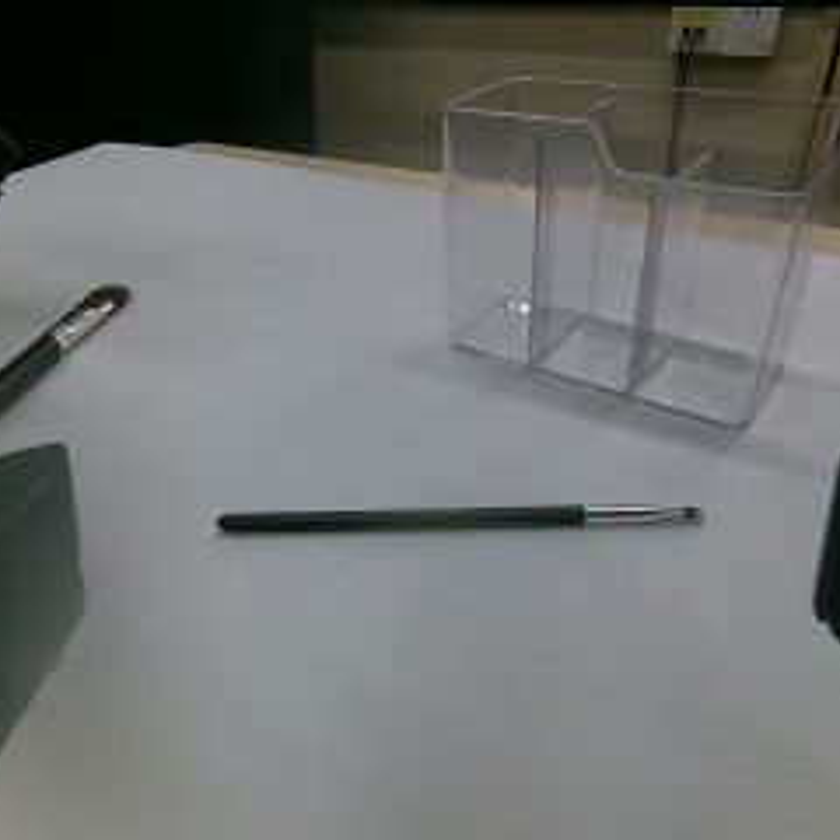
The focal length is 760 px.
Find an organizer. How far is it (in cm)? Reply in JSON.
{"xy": [638, 197], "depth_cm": 24.6}
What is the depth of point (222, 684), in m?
0.193
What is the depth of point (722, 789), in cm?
16.2
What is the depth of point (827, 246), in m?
0.443
